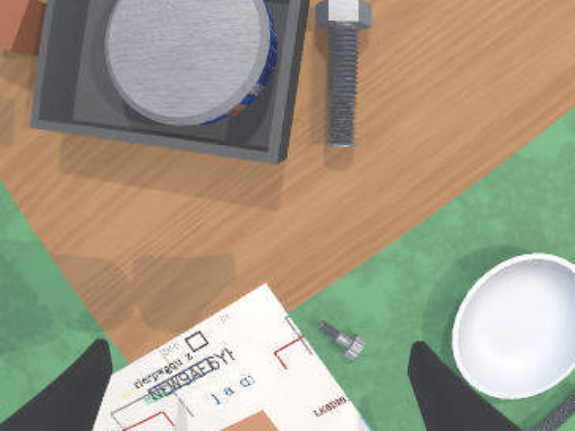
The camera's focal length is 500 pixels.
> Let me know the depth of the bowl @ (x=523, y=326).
about 26.2 centimeters
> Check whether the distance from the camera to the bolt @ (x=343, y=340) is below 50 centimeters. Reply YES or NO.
YES
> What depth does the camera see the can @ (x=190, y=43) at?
about 22.2 centimeters
